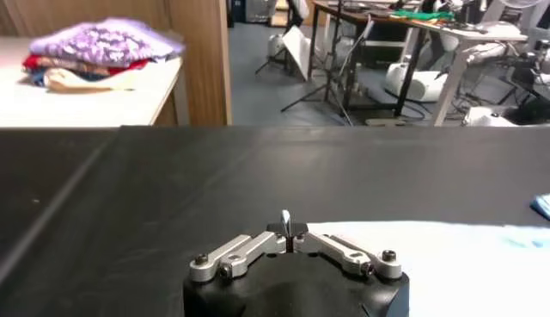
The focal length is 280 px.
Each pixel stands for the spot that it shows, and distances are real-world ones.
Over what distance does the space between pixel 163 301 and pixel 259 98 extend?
2452 mm

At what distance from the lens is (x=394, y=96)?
2776 millimetres

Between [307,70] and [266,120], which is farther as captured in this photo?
[307,70]

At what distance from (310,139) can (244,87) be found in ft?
8.12

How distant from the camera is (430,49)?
8.715 ft

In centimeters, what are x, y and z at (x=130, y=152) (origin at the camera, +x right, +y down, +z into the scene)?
(-19.5, -1.0, 37.8)

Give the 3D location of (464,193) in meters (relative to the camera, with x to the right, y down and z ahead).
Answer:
(0.233, 0.041, 0.346)

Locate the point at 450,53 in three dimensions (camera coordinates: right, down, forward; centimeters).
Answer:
(159.9, -96.2, 255.2)

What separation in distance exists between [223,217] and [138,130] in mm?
226

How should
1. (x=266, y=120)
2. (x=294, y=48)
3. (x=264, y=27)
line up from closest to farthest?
(x=266, y=120) → (x=294, y=48) → (x=264, y=27)

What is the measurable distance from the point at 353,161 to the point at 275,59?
3.35 metres

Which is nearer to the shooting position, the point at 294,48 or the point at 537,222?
the point at 537,222

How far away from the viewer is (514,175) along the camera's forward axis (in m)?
0.38

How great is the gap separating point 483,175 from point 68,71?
2.375 ft

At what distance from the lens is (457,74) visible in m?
1.51

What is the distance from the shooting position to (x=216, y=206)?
0.31m

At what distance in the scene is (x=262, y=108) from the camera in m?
2.40

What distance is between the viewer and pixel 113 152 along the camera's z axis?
37.4cm

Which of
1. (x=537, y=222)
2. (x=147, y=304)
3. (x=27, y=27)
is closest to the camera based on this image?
(x=147, y=304)

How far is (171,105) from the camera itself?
37.68 inches

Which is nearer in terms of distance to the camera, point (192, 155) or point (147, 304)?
point (147, 304)

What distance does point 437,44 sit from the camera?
2560 millimetres

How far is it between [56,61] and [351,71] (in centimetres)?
187.6
